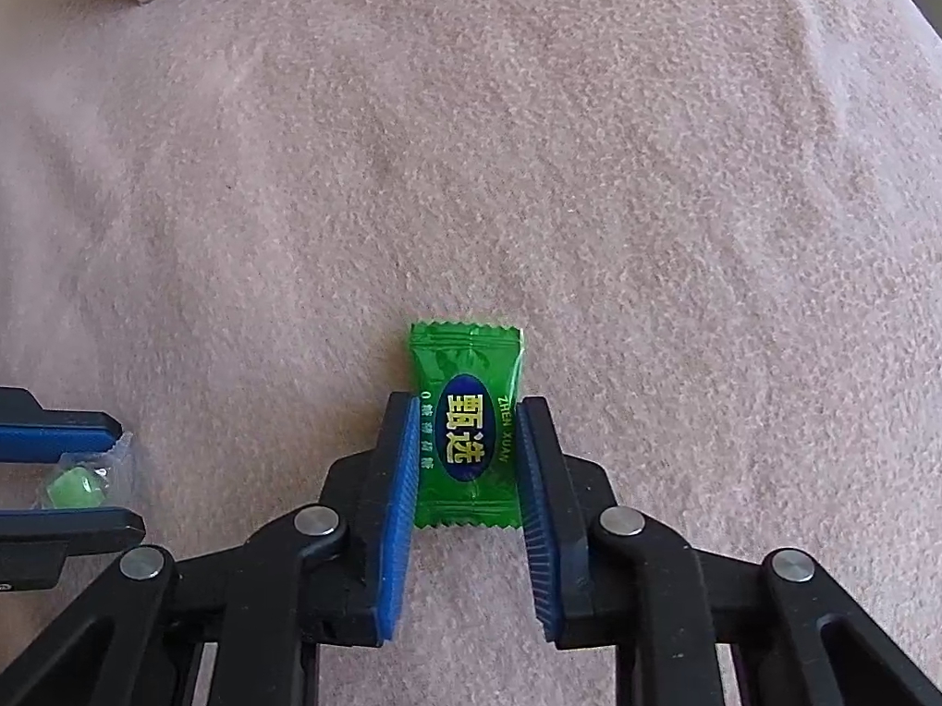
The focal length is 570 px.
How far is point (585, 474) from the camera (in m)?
0.091
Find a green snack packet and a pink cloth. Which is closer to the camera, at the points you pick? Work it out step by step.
Green snack packet: at (464, 362), depth ≈ 12.5 cm
Pink cloth: at (629, 108), depth ≈ 14.7 cm
Compare the depths: 12.5 < 14.7
Closer: green snack packet
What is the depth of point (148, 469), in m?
0.127
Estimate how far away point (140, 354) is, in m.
0.136
